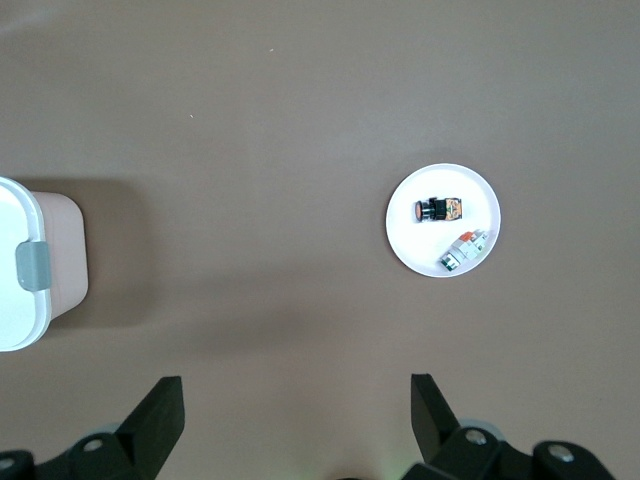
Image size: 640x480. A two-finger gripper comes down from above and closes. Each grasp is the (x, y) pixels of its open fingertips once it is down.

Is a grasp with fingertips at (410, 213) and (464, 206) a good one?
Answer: Yes

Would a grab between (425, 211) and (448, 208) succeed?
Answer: No

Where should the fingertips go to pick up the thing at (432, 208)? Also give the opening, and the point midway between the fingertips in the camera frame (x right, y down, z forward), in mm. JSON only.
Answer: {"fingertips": [[436, 190], [437, 225]], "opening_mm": 57, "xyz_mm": [188, -55, 634]}

